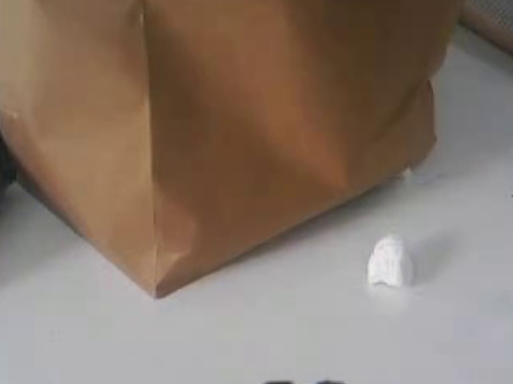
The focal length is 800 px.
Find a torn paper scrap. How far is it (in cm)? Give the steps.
Location: (391, 270)
Edge pixels: (390, 236), (390, 286)
Size in the image = 286 - 236 = 50 px
Real size ≈ 2.4 cm
Depth = focal length * real size / size in the image = 800 * 2.4 / 50 = 38.4 cm
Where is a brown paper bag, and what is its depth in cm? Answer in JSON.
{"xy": [214, 43], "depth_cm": 31.0}
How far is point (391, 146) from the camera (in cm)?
41.2
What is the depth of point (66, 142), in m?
0.35
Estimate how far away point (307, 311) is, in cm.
36.3
